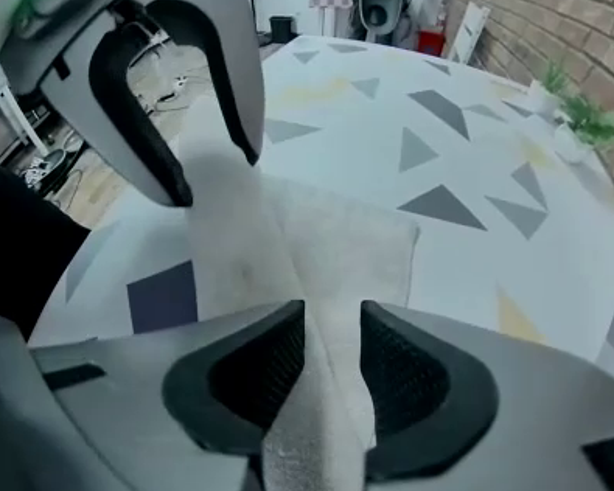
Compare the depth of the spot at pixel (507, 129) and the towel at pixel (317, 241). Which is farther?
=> Looks like the spot at pixel (507, 129).
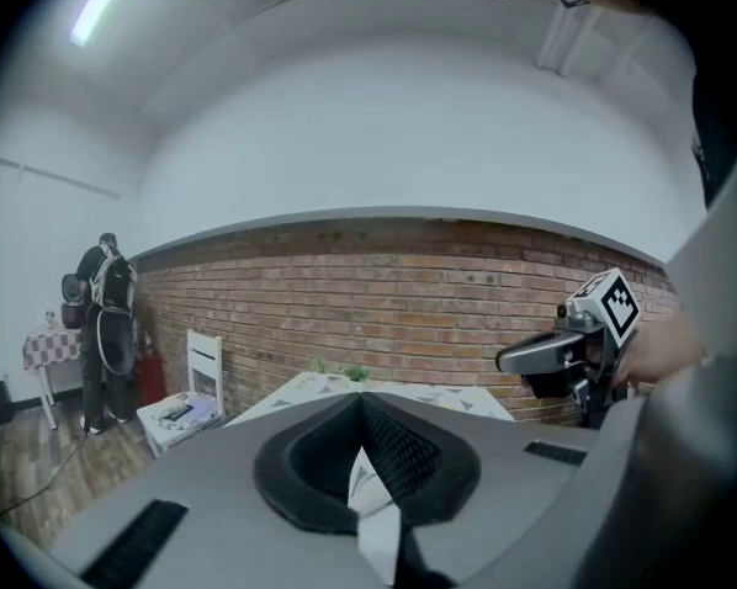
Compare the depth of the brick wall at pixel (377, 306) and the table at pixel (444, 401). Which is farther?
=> Looks like the brick wall.
